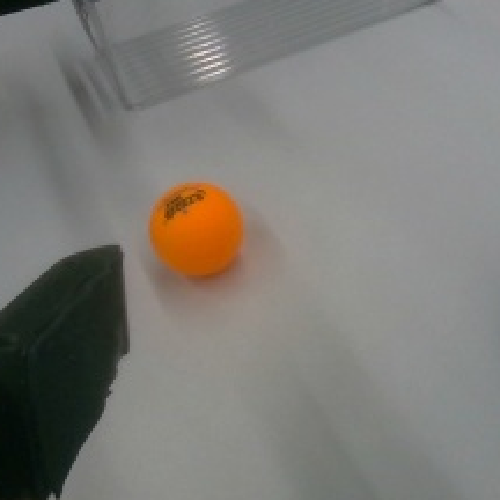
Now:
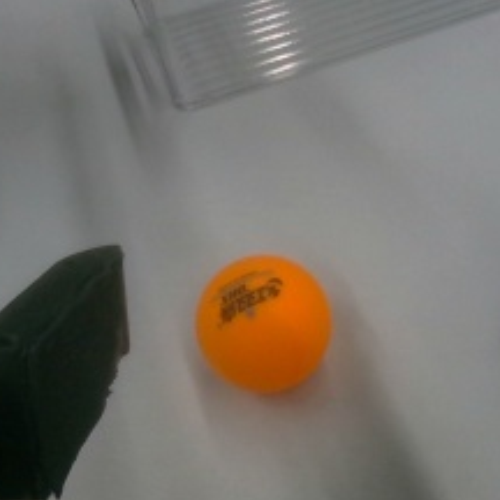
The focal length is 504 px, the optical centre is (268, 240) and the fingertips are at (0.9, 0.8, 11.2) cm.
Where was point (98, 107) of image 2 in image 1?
[63, 114]
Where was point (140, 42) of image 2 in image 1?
[92, 64]
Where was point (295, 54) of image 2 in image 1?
[217, 65]
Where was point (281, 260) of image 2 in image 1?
[210, 186]
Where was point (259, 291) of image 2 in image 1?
[190, 197]
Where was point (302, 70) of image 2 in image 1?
[223, 76]
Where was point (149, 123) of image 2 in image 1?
[105, 123]
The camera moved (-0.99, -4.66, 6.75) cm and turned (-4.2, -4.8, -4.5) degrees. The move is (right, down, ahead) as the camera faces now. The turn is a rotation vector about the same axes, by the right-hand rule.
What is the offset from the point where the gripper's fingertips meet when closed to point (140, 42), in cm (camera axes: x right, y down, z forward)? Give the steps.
In image 1: (92, 64)
Lens distortion: small
Without the rotation = (92, 64) rotated by (4.2, 4.8, 4.5) degrees = (149, 14)
Shift in y = 14 - 42 = -28 px
Pixels from centre = 14 - 240 = -226 px
Depth = (focal length · move down - pixels from centre · move ahead) / shift = (504 · (-4.66) - (-226) · 6.75) / (-28) = (-2348.64 - (-1525.5)) / (-28) = -823.14 / (-28) = 29.4 cm
Right of the camera = (x - centre x) · depth / focal length = (140 - 268) · 29.4 / 504 = -7.5 cm
Down from the camera = (y - centre y) · depth / focal length = (42 - 240) · 29.4 / 504 = -11.5 cm
Offset = (right, down, depth) - fingertips = (-7.5, -11.5, 29.4) - (0.9, 0.8, 11.2) = (-8.4, -12.3, 18.2) cm
Between the fingers? no
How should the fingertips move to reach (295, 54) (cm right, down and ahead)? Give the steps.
In image 1: (217, 65)
Lens distortion: small
Without the rotation = (217, 65) rotated by (4.2, 4.8, 4.5) degrees = (274, 21)
Shift in y = 21 - 54 = -33 px
Pixels from centre = 21 - 240 = -219 px
Depth = (focal length · move down - pixels from centre · move ahead) / shift = (504 · (-4.66) - (-219) · 6.75) / (-33) = (-2348.64 - (-1478.25)) / (-33) = -870.39 / (-33) = 26.4 cm
Right of the camera = (x - centre x) · depth / focal length = (295 - 268) · 26.4 / 504 = 1.4 cm
Down from the camera = (y - centre y) · depth / focal length = (54 - 240) · 26.4 / 504 = -9.7 cm
Offset = (right, down, depth) - fingertips = (1.4, -9.7, 26.4) - (0.9, 0.8, 11.2) = (0.5, -10.5, 15.2) cm
Between the fingers? no
